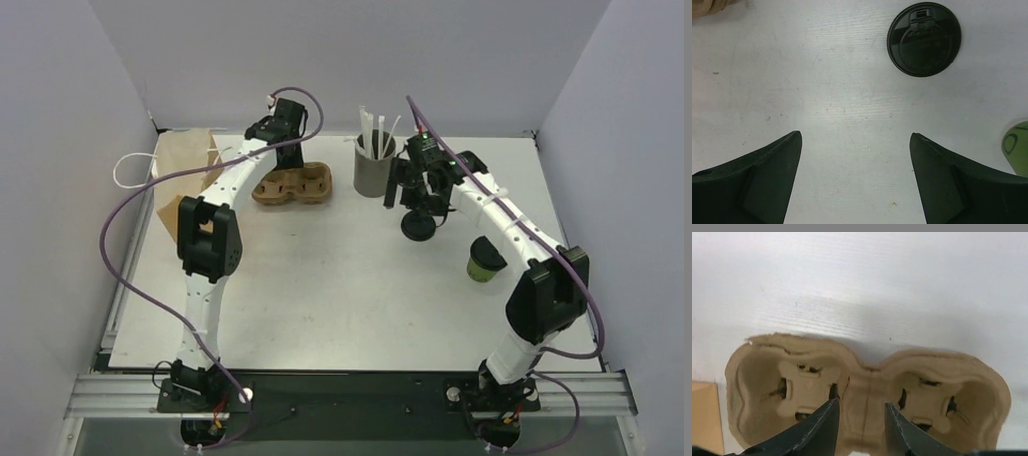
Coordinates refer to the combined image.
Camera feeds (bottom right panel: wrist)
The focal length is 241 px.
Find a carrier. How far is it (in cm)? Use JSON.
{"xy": [864, 383], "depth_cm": 16.5}
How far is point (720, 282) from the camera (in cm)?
23.2
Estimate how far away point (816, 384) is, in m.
0.218
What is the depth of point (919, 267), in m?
0.228
